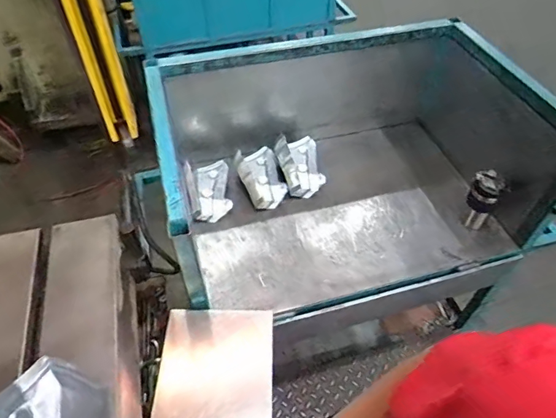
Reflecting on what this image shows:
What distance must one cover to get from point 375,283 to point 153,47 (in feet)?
4.771

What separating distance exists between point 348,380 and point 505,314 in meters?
0.679

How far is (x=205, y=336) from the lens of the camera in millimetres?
881

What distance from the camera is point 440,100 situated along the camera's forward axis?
1480mm

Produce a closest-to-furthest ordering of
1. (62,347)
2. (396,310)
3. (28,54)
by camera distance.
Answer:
(62,347)
(396,310)
(28,54)

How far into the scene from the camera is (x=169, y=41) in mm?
1883

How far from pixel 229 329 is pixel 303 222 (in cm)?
46.3

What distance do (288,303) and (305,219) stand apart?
0.912ft

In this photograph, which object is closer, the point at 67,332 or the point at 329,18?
the point at 67,332

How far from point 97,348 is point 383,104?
1342mm

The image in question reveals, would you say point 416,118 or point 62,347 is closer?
point 62,347

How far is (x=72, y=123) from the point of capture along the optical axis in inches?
91.89

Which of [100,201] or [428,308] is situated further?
[100,201]

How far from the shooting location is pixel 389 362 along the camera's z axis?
1401mm

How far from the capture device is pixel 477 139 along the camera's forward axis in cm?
139.3

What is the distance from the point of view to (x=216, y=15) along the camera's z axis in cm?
188.4

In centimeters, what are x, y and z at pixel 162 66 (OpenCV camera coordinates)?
(-30.4, -37.5, 110.9)

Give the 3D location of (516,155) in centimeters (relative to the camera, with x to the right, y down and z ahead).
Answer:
(70.6, -15.9, 124.4)

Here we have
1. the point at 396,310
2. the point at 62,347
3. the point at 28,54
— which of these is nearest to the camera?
the point at 62,347

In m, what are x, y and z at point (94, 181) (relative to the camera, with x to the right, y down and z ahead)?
(-1.087, -0.166, 2.491)

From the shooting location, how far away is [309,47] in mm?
1219

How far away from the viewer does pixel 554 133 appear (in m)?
1.074

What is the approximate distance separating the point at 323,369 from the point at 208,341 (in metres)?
0.637
